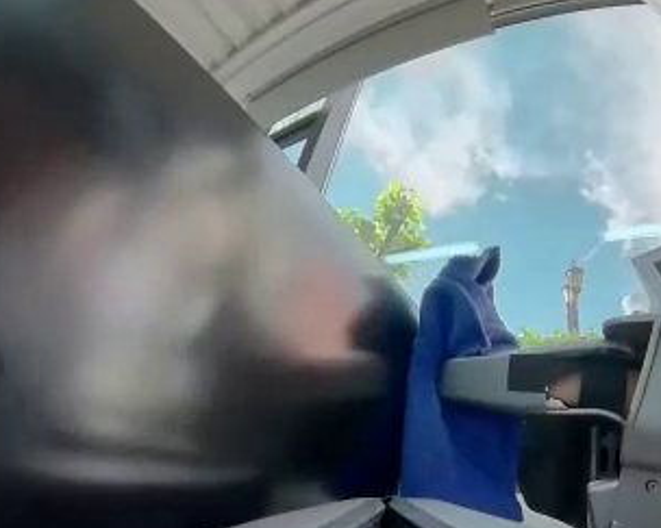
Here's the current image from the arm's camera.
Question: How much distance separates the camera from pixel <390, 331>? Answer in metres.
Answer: ~0.171m.

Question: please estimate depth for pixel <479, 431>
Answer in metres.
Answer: ~0.156m.

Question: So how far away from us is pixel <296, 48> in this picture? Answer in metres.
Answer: ~2.185m.

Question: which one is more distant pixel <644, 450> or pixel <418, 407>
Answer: Pixel <418, 407>.

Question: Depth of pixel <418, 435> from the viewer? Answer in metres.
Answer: ~0.159m.

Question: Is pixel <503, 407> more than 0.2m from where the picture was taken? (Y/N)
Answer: N.

